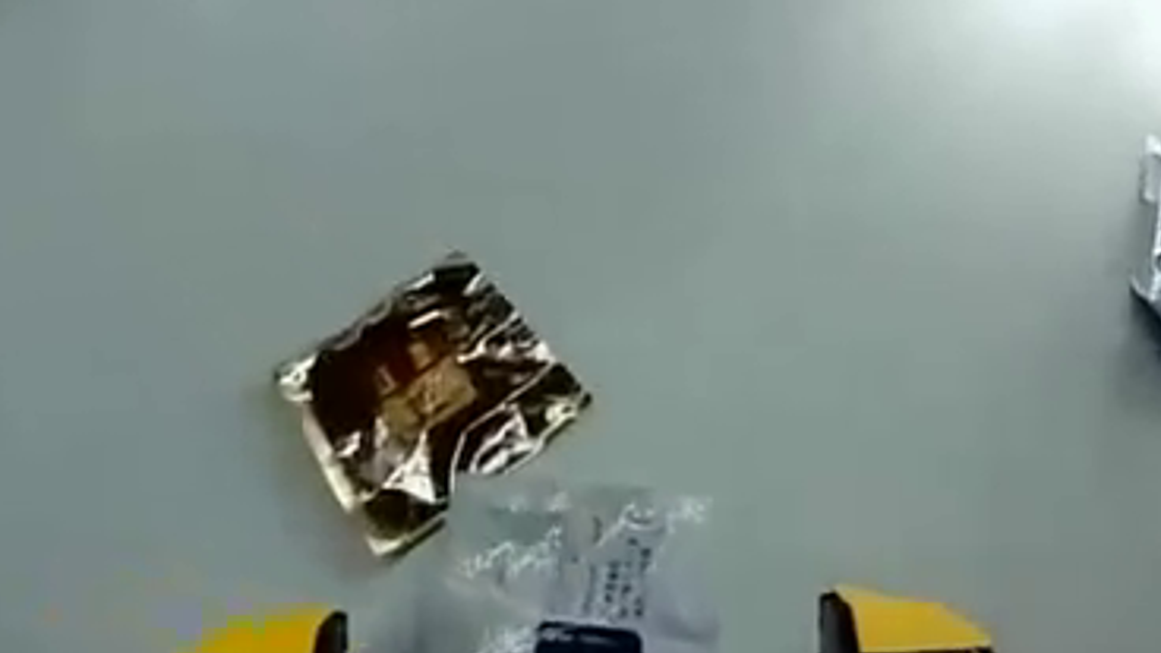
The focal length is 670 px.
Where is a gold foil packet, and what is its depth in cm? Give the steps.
Location: (440, 386)
Edges: (322, 472), (530, 328)
Size in pixels = √((530 - 322)² + (472 - 328)²) = 253 px
Physical size ≈ 6.4 cm
Depth = focal length · physical size / size in pixels = 670 · 6.4 / 253 = 16.9 cm
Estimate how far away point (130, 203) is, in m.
0.22
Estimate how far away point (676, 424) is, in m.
0.15
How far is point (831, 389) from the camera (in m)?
0.15
